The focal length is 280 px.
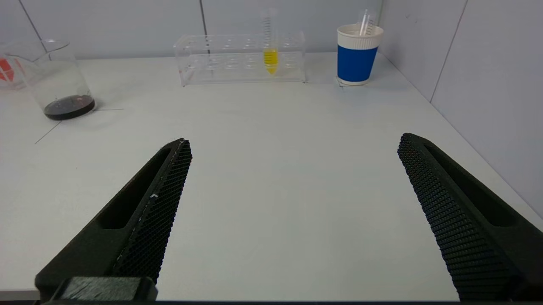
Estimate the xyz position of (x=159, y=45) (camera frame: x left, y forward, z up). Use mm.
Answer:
(277, 665, 269)

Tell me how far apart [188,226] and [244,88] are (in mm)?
307

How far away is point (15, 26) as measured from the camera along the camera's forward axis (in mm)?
637

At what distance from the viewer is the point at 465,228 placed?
7.8cm

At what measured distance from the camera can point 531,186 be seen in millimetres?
268

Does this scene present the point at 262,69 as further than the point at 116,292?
Yes

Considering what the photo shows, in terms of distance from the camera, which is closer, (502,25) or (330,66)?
(502,25)

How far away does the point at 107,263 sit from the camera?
0.213 feet

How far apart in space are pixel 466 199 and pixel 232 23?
658 millimetres

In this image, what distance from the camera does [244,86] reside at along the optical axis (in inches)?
20.03

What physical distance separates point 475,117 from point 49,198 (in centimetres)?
50.6

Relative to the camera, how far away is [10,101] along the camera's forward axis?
49.0 cm

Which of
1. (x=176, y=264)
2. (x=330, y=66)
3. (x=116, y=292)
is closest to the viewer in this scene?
(x=116, y=292)

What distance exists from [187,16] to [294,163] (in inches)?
19.42

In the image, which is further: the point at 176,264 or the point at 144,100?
the point at 144,100

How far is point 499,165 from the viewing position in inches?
12.06

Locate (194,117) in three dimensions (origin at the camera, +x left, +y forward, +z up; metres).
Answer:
(0.121, 0.426, 0.059)

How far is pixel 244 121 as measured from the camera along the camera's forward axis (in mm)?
412

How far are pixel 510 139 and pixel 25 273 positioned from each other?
0.476 m

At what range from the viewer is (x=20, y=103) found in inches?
19.12

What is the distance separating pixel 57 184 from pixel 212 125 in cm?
19.9

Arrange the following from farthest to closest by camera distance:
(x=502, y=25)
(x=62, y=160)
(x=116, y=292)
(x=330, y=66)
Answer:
(x=330, y=66) → (x=62, y=160) → (x=502, y=25) → (x=116, y=292)

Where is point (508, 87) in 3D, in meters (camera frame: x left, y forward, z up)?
(-0.251, 0.292, 0.074)
